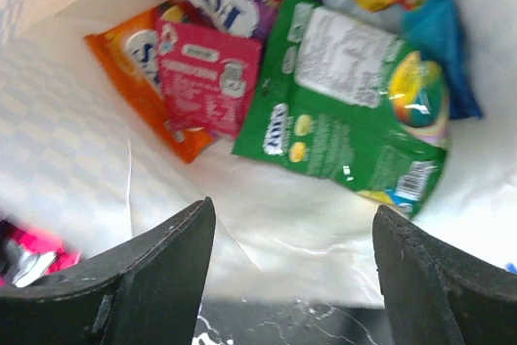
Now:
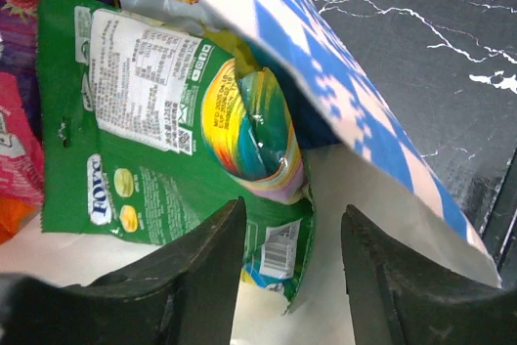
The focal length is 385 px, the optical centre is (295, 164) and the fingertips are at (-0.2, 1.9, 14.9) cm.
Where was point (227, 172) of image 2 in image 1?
[397, 122]
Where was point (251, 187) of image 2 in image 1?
[414, 131]
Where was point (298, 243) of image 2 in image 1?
[429, 177]
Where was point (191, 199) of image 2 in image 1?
[355, 141]
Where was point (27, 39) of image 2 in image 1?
[268, 22]
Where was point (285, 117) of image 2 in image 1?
[443, 94]
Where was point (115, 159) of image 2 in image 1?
[304, 108]
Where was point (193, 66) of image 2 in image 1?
[388, 52]
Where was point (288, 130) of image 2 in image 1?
[443, 102]
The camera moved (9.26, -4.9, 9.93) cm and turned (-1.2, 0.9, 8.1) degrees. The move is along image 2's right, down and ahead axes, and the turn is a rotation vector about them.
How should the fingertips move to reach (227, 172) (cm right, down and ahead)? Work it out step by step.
In image 1: (397, 122)
Lens distortion: small
Corrected for the turn = (397, 122) rotated by (1.2, -0.9, -8.1) degrees = (383, 100)
Disparity in x = 383 - 227 = 156 px
Pixels from centre = 383 - 295 = 88 px
Depth = (focal length · move right - pixels from centre · move ahead) / disparity = (385 · 9.26 - 88 · 9.93) / 156 = (3565.1 - 873.84) / 156 = 2691.26 / 156 = 17.3 cm
Right of the camera = (x - centre x) · depth / focal length = (227 - 295) · 17.3 / 385 = -3.1 cm
Down from the camera = (y - centre y) · depth / focal length = (172 - 164) · 17.3 / 385 = 0.4 cm
Offset = (right, down, depth) - fingertips = (-3.1, 0.4, 17.3) - (-0.2, 1.9, 14.9) = (-2.9, -1.5, 2.4) cm
Between the fingers? no
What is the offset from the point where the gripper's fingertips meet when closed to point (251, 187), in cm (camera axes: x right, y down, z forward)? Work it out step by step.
In image 1: (414, 131)
Lens distortion: small
Corrected for the turn = (414, 131) rotated by (1.2, -0.9, -8.1) degrees = (401, 107)
Disparity in x = 401 - 251 = 150 px
Pixels from centre = 401 - 295 = 106 px
Depth = (focal length · move right - pixels from centre · move ahead) / disparity = (385 · 9.26 - 106 · 9.93) / 150 = (3565.1 - 1052.58) / 150 = 2512.52 / 150 = 16.8 cm
Right of the camera = (x - centre x) · depth / focal length = (251 - 295) · 16.8 / 385 = -1.9 cm
Down from the camera = (y - centre y) · depth / focal length = (187 - 164) · 16.8 / 385 = 1.0 cm
Offset = (right, down, depth) - fingertips = (-1.9, 1.0, 16.8) - (-0.2, 1.9, 14.9) = (-1.7, -0.9, 1.9) cm
Between the fingers? no
